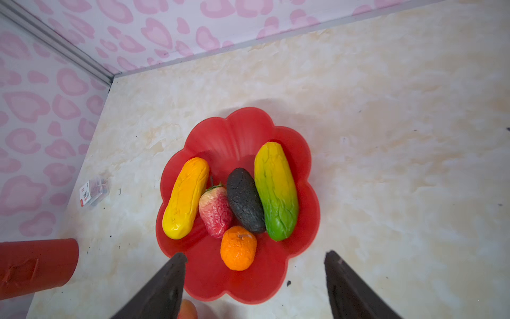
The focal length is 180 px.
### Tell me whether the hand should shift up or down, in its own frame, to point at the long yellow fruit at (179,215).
down

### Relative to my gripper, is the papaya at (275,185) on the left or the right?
right

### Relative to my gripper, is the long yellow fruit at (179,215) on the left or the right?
left

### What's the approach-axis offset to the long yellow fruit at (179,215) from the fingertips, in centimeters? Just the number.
13.6

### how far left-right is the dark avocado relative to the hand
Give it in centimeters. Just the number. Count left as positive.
0.8

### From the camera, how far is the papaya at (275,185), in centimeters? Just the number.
22.7

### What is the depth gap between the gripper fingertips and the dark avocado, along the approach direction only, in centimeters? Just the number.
13.0

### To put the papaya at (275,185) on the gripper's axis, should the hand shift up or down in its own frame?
down

